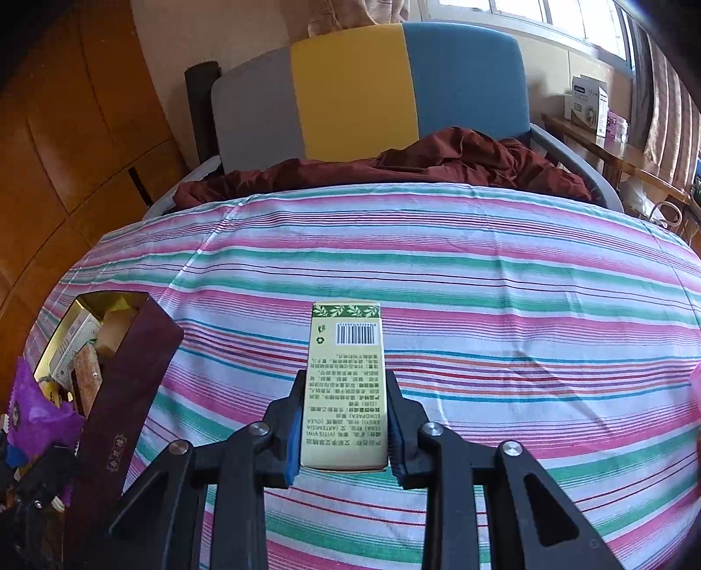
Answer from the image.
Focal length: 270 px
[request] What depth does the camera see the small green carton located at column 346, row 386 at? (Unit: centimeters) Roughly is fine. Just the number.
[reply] 10
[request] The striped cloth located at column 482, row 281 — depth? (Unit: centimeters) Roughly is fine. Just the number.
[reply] 21
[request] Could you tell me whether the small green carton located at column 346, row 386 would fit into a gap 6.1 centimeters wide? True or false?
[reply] true
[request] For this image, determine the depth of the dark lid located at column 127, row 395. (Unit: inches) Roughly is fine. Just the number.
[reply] 6
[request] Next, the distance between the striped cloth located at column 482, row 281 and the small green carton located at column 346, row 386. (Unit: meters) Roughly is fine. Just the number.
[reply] 0.17
